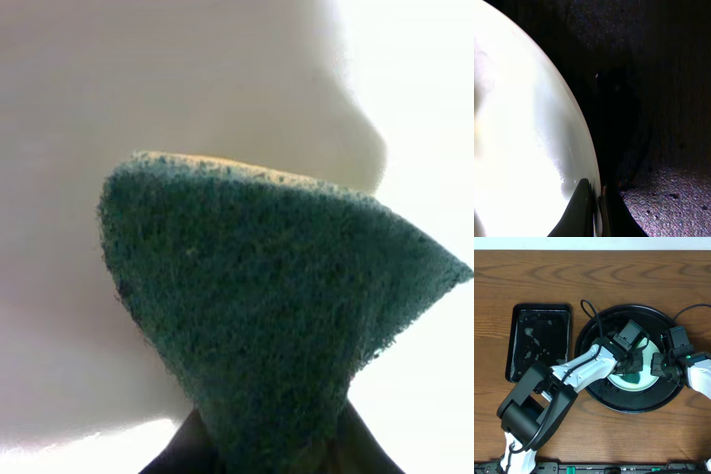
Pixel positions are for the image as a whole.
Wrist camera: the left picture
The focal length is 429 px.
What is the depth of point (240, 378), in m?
0.06
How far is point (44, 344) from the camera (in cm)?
7.9
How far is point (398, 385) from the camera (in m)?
0.11
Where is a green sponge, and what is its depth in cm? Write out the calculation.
Position in the image: (270, 316)
Opposite edges: (113, 174), (354, 374)
Size in pixels = √((354 − 113)² + (374 − 174)²) = 313 px
Actual size ≈ 4.8 cm
Distance = focal length × actual size / size in pixels = 429 × 4.8 / 313 = 6.6 cm
